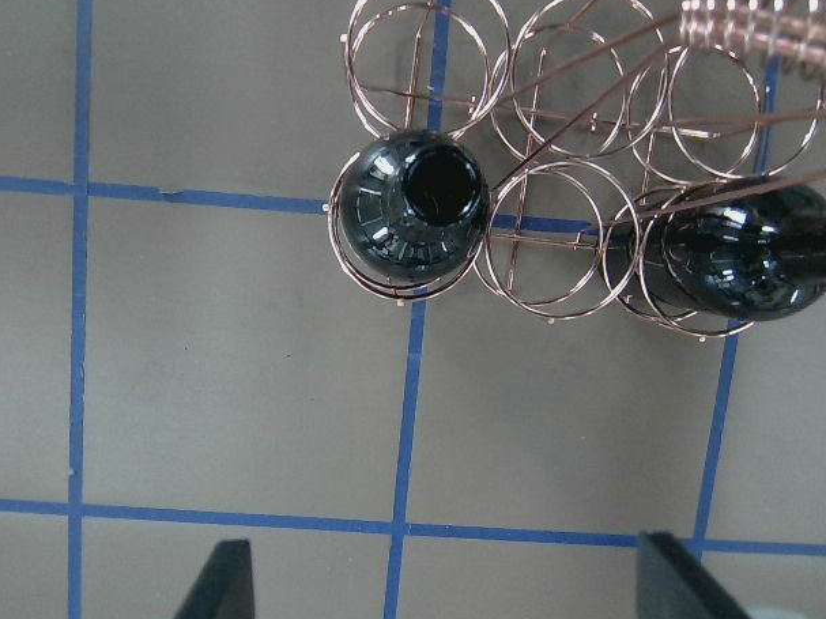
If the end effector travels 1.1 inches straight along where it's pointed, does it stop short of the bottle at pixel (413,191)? yep
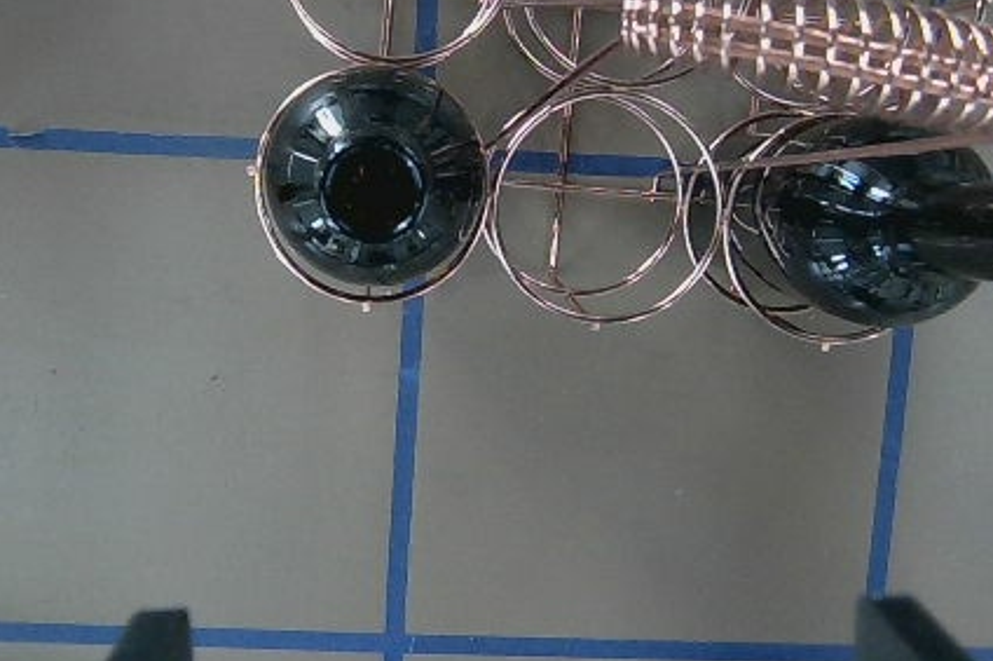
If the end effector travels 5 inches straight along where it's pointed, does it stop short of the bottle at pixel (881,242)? yep
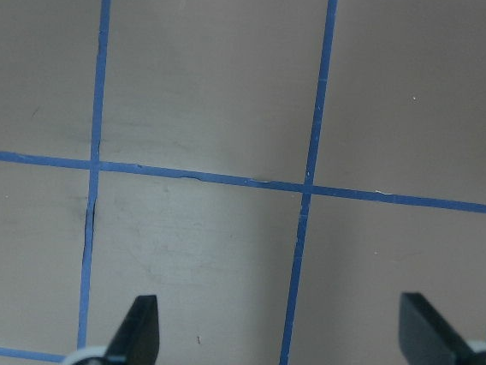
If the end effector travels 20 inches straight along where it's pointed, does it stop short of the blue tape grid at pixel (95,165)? nope
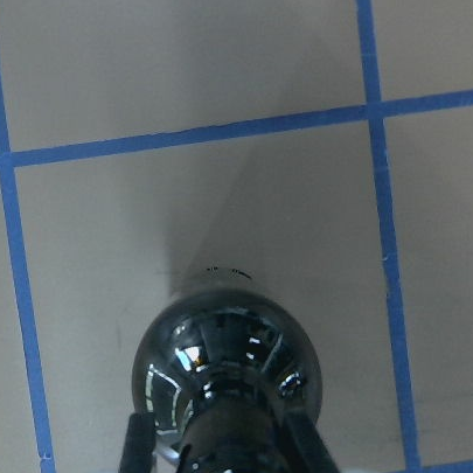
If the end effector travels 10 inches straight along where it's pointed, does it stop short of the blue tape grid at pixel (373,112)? nope
